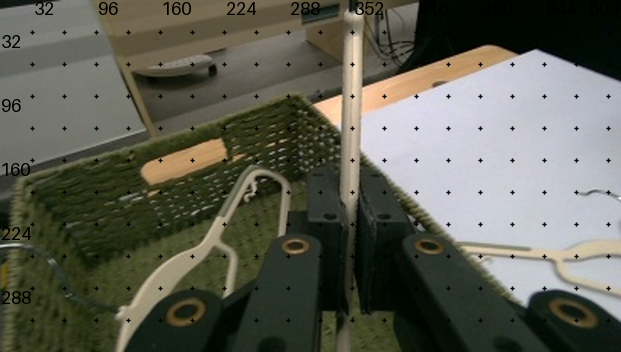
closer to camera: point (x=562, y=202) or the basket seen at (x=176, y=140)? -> basket seen at (x=176, y=140)
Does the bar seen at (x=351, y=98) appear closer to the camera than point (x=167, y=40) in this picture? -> yes
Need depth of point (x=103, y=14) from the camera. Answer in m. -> 1.125
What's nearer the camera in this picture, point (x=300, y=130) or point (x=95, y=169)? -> point (x=95, y=169)
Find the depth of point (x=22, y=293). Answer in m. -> 0.202
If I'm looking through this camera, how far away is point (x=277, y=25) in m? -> 1.490
